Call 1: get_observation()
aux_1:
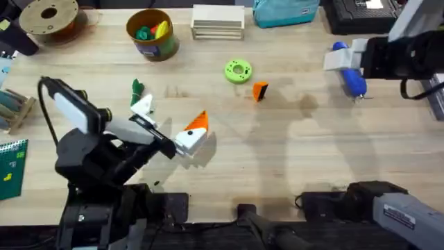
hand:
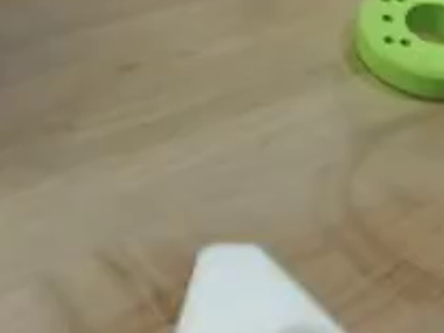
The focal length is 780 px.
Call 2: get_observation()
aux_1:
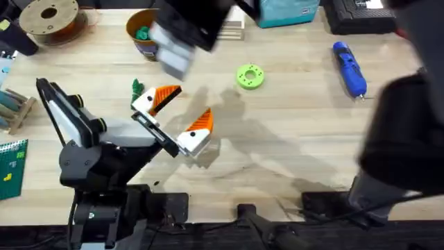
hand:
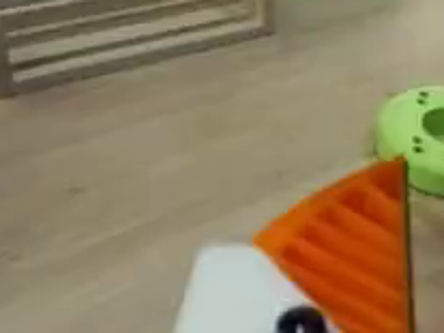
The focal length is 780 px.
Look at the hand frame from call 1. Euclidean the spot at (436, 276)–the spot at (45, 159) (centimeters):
18.3
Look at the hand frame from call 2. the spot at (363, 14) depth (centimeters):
58.7
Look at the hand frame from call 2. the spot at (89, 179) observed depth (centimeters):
43.6
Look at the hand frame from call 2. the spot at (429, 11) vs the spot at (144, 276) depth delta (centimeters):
21.2
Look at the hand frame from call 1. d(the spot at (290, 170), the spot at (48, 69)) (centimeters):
13.4
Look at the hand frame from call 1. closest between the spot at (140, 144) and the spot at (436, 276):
spot at (436, 276)
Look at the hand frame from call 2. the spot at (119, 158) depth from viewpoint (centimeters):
44.9
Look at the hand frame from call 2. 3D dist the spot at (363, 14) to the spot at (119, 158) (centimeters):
23.9
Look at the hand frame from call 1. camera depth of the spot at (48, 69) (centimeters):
41.8
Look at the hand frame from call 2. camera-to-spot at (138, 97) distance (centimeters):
49.5
